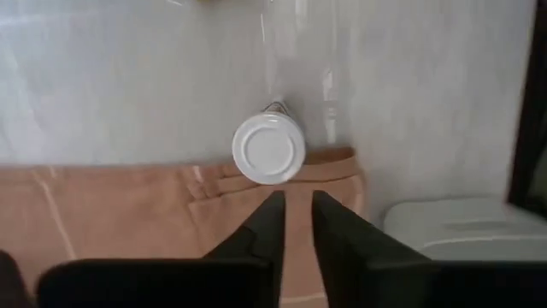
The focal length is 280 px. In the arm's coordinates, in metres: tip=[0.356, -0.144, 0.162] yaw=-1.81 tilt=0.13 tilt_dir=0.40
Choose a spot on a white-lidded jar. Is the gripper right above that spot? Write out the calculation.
White-lidded jar: pixel (269, 147)
Spot straight below the gripper: (300, 163)
Error right in the picture ≈ -0.018 m
Error up in the picture ≈ 0.010 m
Picture right, in the arm's axes = (cos(yaw), sin(yaw)) = (cos(-1.81), sin(-1.81)) = (-0.237, -0.972)
Picture up, in the arm's axes = (-sin(yaw), cos(yaw)) = (0.972, -0.237)
Move = error right * picture right + error up * picture up = -0.018 * (-0.237, -0.972) + 0.010 * (0.972, -0.237) = (0.014, 0.015) m
Goal = tip + move = (0.356, -0.144) + (0.014, 0.015) = (0.370, -0.129) m
Distance to move = sqrt(0.014^2 + 0.015^2) = 0.021 m
Lined up (within 0.02 m)? 0.021 >= 0.02, so no
